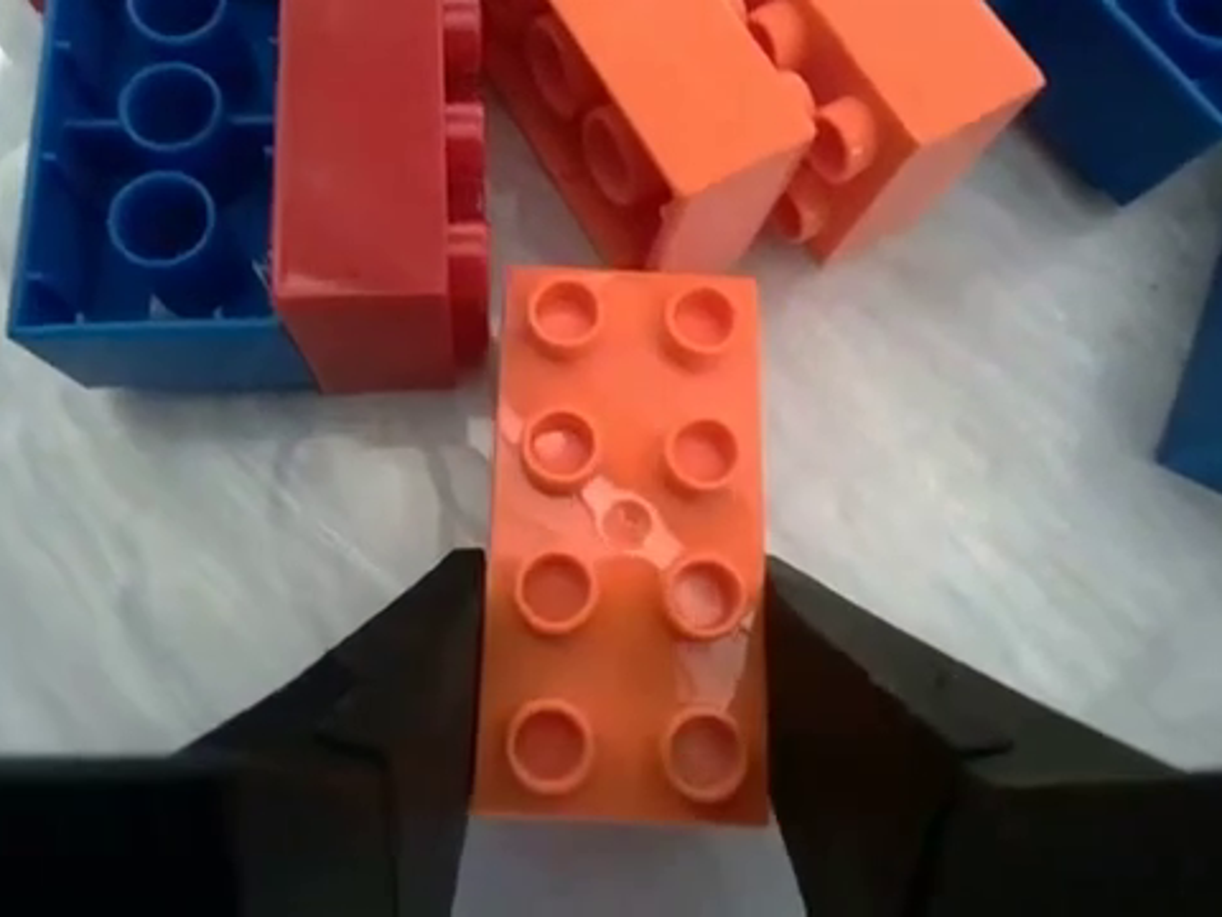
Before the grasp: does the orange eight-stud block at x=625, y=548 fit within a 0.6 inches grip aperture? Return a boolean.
False
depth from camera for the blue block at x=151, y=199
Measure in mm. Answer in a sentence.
The blue block at x=151, y=199 appears at a camera distance of 100 millimetres.
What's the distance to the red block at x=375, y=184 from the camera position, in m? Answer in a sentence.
Along the camera's viewing axis, the red block at x=375, y=184 is 0.089 metres out.
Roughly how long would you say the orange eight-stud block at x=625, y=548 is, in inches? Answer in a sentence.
The object referred to as the orange eight-stud block at x=625, y=548 is roughly 2.4 inches long.
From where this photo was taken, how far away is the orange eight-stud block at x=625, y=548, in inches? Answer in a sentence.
The distance from the camera to the orange eight-stud block at x=625, y=548 is 3.7 inches.
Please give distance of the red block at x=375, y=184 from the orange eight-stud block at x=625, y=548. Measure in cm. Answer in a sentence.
Between the red block at x=375, y=184 and the orange eight-stud block at x=625, y=548, the distance is 4.8 centimetres.
